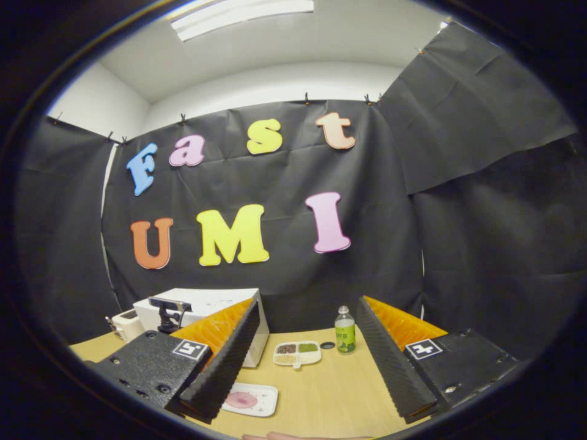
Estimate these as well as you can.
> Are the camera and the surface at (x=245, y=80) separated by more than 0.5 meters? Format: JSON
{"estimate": true}
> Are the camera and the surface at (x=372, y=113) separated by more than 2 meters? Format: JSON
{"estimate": false}
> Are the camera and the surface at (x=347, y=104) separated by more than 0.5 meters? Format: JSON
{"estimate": true}
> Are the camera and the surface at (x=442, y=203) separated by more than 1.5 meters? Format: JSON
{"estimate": false}
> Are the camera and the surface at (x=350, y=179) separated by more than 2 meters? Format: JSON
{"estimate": false}
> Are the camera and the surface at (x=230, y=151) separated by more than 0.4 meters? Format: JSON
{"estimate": true}
